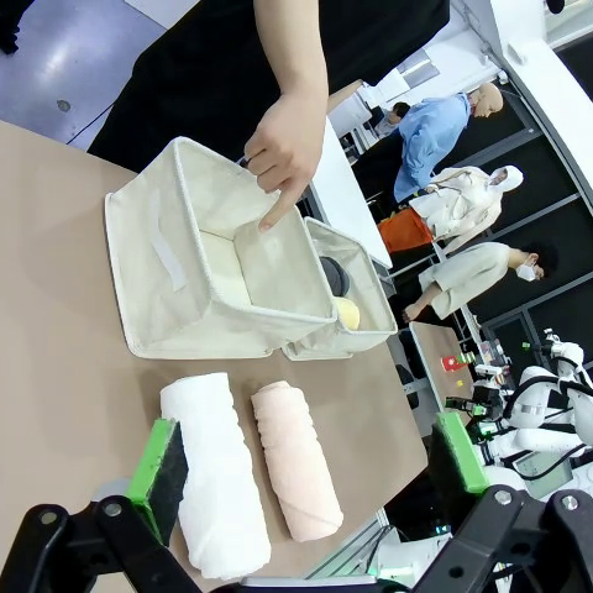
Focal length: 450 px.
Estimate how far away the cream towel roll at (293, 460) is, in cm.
58.4
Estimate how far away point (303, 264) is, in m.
0.681
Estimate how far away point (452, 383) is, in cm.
215.3
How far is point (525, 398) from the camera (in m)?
1.126
